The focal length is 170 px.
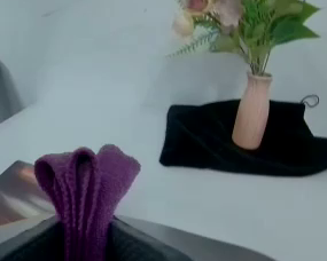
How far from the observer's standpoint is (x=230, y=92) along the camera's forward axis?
45.3 cm

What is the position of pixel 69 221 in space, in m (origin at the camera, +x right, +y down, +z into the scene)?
(-0.044, 0.048, 0.073)

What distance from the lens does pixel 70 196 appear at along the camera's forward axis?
0.254 feet

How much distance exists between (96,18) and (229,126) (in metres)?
0.417

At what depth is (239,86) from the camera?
442 mm

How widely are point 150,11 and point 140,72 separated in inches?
6.28

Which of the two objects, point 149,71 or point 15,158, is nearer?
point 15,158

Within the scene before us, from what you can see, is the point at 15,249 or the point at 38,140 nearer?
the point at 15,249

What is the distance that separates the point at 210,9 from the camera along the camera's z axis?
0.199 meters

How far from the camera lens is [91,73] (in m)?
0.483

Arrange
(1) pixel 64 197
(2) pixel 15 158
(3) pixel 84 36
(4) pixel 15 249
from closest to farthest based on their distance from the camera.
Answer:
(4) pixel 15 249 → (1) pixel 64 197 → (2) pixel 15 158 → (3) pixel 84 36

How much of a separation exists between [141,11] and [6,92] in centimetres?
72.0

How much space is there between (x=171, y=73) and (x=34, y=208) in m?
0.424

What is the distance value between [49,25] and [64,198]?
57.2cm

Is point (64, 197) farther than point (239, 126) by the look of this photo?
No

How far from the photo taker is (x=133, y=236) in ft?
0.254

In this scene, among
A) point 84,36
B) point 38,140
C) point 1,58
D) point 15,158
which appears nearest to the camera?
point 15,158

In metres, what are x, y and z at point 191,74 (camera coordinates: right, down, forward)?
(0.073, -0.137, 0.447)

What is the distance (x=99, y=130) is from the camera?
39.2 centimetres

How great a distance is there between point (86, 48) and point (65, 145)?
0.989 ft

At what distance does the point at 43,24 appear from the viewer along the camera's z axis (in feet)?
1.336

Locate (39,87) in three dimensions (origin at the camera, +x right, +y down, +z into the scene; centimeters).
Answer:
(-46.4, -17.4, 53.9)

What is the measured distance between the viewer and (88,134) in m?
0.371
